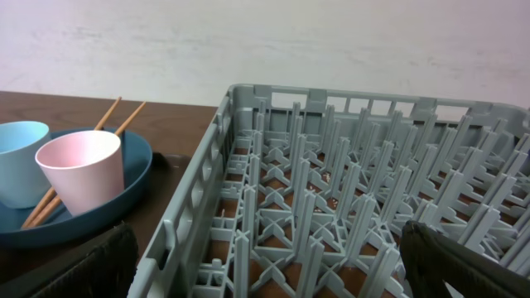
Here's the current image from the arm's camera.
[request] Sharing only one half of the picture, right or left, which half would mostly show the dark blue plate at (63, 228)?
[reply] Left
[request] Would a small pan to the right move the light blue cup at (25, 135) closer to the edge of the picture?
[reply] Yes
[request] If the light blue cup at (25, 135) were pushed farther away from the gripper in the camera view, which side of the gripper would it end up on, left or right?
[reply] Left
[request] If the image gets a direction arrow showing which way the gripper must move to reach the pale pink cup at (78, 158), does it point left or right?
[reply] Left
